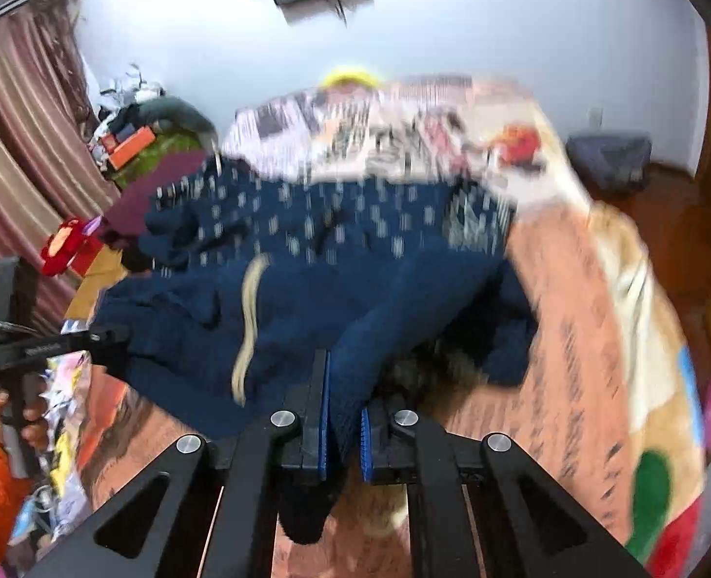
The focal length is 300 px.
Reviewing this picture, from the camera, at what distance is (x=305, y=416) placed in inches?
3.06

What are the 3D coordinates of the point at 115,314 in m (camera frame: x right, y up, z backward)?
(-0.228, -0.025, -0.221)

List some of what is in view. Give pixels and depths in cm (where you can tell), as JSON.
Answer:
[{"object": "printed orange bedspread", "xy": [581, 314], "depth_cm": 17.3}, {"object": "curtain", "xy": [10, 158]}]

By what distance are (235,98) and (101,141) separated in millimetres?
877

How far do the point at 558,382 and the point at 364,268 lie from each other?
0.512 feet

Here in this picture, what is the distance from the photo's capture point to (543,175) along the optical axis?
0.389 m

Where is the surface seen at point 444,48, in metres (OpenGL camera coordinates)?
(0.410, 1.039, -0.960)

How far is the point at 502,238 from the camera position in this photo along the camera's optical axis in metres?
0.284

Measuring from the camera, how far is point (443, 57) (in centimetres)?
99.7

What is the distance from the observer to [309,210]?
277 mm

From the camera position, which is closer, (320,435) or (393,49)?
(320,435)

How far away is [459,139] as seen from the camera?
0.479 m

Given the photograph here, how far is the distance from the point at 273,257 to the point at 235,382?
0.106 metres

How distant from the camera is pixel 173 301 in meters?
0.228

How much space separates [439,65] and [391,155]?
40.10 inches

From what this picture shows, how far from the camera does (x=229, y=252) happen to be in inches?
12.17

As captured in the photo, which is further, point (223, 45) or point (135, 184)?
point (223, 45)

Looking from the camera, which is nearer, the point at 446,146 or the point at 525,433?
the point at 525,433
